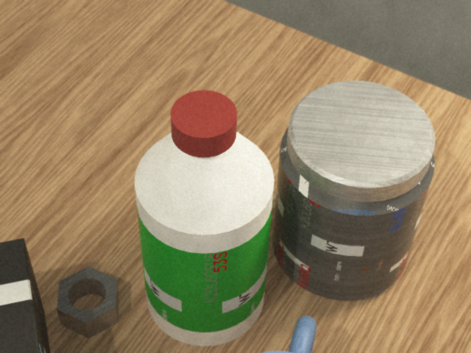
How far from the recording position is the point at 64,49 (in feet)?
2.104

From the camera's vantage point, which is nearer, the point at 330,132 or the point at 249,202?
the point at 249,202

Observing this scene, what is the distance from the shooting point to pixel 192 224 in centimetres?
40.6

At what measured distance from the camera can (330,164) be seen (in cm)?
43.5

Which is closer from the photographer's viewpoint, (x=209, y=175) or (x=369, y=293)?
(x=209, y=175)

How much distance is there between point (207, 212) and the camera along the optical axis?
1.326ft

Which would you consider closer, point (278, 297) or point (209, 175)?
point (209, 175)

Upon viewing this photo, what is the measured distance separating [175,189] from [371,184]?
0.318ft

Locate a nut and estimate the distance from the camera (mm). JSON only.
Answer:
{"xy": [83, 287], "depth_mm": 500}

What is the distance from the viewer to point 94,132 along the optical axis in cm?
58.9

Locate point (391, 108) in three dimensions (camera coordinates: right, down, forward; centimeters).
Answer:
(8.2, -3.6, 46.1)

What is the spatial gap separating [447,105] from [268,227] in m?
0.227

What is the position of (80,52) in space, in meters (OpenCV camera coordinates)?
(-0.113, -0.091, 0.639)

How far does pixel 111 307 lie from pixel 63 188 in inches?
4.21

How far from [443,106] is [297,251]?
0.191m

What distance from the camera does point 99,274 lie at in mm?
495

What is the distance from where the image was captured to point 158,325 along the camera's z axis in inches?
19.39

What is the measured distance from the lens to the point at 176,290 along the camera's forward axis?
44.8 centimetres
